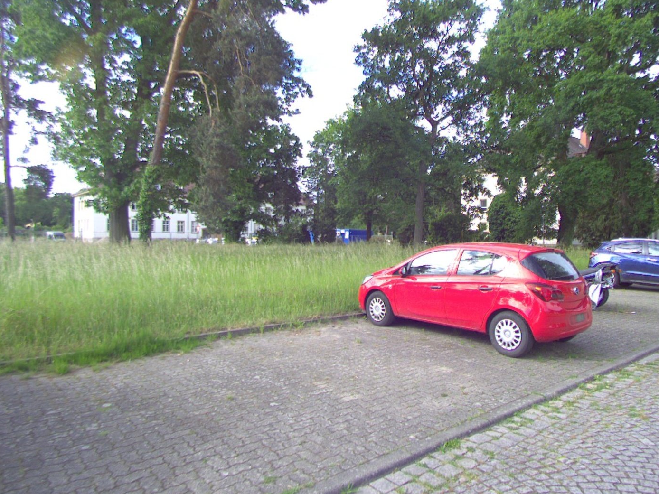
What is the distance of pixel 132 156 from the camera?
26.3 m

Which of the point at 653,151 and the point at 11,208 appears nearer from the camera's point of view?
the point at 653,151

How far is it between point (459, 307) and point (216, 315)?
379cm

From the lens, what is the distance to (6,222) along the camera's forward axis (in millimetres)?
37043

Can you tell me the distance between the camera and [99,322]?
668cm

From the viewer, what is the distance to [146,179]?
24756 millimetres

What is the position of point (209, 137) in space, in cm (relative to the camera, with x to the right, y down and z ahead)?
(-556, -491, 2208)

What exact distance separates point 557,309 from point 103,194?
25045 millimetres

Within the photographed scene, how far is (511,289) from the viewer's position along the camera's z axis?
630 centimetres

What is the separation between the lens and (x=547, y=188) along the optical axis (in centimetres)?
3321

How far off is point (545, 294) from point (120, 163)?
2646 cm

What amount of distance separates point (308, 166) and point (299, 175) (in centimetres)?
237

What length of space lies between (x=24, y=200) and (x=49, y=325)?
119ft

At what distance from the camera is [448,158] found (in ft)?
97.2

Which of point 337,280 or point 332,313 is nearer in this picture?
point 332,313

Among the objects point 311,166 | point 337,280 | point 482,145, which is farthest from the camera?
point 311,166

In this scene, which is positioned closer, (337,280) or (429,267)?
(429,267)

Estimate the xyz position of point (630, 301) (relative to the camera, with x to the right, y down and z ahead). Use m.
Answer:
(7.44, 1.30, 11.36)

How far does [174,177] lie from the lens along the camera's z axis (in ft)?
100

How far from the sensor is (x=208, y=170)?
892 inches

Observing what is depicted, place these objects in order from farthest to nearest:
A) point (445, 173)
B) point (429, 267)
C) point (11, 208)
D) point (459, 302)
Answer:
point (11, 208), point (445, 173), point (429, 267), point (459, 302)

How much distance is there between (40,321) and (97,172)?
24.9 metres

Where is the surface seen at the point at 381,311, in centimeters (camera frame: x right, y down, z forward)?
(90, 107, 817)
